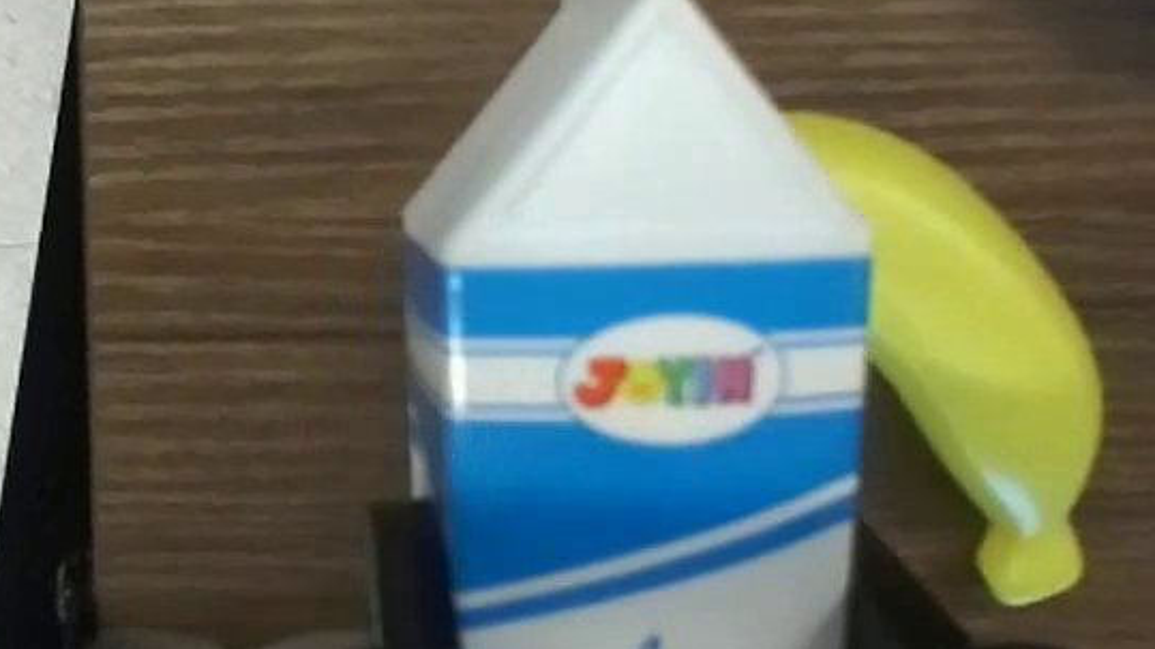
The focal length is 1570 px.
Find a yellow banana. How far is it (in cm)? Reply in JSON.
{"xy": [982, 354], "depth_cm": 23.5}
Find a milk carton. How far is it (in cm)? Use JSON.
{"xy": [639, 251], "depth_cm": 14.2}
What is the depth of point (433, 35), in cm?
25.4
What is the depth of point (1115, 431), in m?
0.270
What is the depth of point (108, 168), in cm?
25.6
